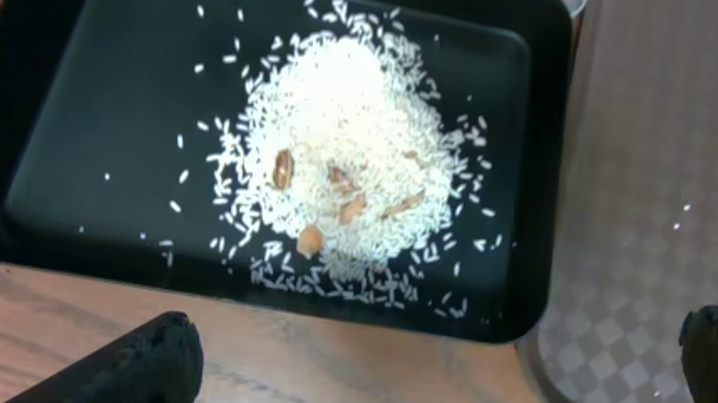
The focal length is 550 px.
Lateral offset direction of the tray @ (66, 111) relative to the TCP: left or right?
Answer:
Left.
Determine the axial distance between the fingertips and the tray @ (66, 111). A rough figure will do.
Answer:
18 cm.
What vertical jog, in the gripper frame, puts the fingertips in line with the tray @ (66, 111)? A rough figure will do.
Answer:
3 cm down.
